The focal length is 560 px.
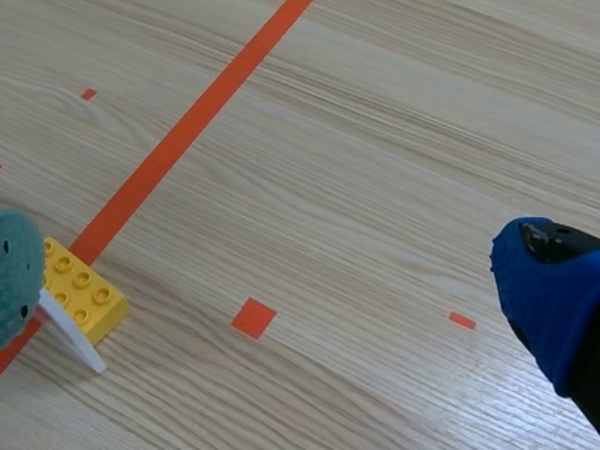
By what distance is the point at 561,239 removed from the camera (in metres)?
0.093

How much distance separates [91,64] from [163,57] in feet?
0.179

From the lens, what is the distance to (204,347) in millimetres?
310

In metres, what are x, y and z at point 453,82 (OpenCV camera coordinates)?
(0.115, -0.107, 0.408)

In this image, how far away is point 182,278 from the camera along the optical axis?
33.2cm

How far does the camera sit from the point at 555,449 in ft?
0.920

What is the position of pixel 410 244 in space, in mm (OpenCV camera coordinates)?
(68, 12, 341)

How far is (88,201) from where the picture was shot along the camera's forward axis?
0.360 meters

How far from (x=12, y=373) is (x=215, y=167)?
170 mm

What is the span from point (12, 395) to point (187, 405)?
0.094m

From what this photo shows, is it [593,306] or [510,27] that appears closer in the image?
[593,306]

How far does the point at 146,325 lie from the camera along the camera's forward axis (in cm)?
31.8

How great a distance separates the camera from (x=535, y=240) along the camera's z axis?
0.098 meters

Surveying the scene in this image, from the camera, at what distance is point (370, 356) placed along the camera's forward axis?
306 millimetres

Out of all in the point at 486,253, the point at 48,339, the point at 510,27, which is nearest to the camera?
the point at 48,339

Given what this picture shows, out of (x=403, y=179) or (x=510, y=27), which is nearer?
(x=403, y=179)

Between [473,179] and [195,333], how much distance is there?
203 millimetres

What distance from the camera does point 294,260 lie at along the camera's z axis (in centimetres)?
33.7

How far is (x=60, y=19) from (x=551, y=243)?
0.462 meters

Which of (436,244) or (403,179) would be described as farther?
(403,179)

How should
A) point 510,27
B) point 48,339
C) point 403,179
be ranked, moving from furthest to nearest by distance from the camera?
point 510,27 > point 403,179 > point 48,339

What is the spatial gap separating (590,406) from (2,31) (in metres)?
0.491

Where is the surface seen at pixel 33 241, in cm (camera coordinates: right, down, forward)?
(-5.2, 0.3, 10.9)
